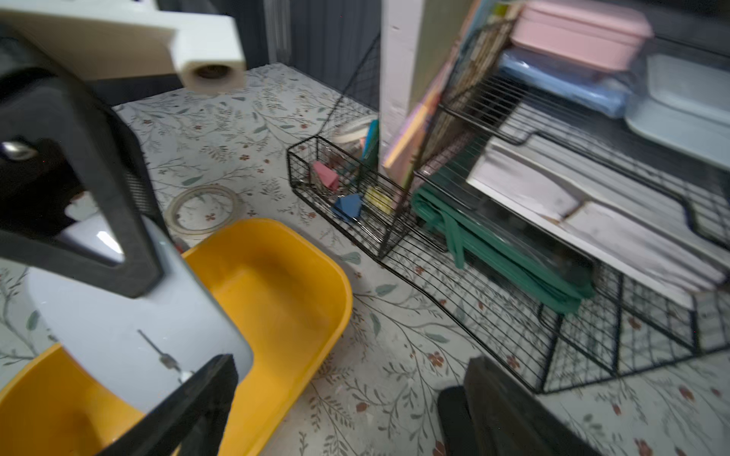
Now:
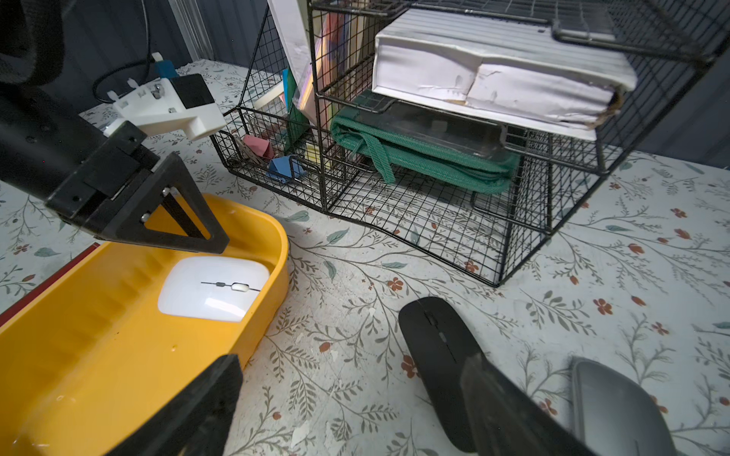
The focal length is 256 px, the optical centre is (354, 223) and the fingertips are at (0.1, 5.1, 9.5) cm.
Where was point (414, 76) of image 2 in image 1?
[514, 184]
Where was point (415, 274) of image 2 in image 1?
[457, 354]
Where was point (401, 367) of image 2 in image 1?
[432, 453]
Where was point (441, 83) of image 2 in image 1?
[540, 199]
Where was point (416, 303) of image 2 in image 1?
[460, 392]
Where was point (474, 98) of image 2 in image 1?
[572, 226]
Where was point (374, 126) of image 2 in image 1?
[454, 208]
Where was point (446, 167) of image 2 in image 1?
[517, 269]
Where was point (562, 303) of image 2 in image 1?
[601, 432]
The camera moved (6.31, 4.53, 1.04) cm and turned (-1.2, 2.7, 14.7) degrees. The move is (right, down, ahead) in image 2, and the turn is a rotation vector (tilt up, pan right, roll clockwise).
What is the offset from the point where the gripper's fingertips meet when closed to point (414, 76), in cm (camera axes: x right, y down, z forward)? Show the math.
Same point in image 1: (514, 184)
Lens distortion: small
Corrected for the turn = (514, 184) rotated by (1.2, -2.7, -14.7) degrees = (483, 143)
Shift in x = 483 - 414 = 69 px
Pixels from centre = 483 - 354 = 129 px
Depth = (focal length * move right - pixels from centre * move ahead) / shift = (256 * 6.31 - 129 * 1.04) / 69 = (1615.36 - 134.16) / 69 = 1481.2 / 69 = 21.5 cm
Right of the camera ~ 5.1 cm
Down from the camera ~ -11.5 cm
From the fingertips = (right, down, depth) - fingertips = (5.1, -11.5, 21.5) - (0.1, 5.1, 9.5) = (5.0, -16.6, 12.0) cm
If I closed now, would that point be between the fingertips? no
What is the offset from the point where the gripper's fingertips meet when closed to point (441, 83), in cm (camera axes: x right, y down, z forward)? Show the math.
Same point in image 1: (540, 199)
Lens distortion: small
Corrected for the turn = (540, 199) rotated by (1.2, -2.7, -14.7) degrees = (511, 151)
Shift in x = 511 - 441 = 70 px
Pixels from centre = 511 - 354 = 157 px
Depth = (focal length * move right - pixels from centre * move ahead) / shift = (256 * 6.31 - 157 * 1.04) / 70 = (1615.36 - 163.28) / 70 = 1452.08 / 70 = 20.7 cm
Right of the camera ~ 7.1 cm
Down from the camera ~ -10.6 cm
From the fingertips = (right, down, depth) - fingertips = (7.1, -10.6, 20.7) - (0.1, 5.1, 9.5) = (7.0, -15.7, 11.2) cm
If I closed now, would that point be between the fingertips? no
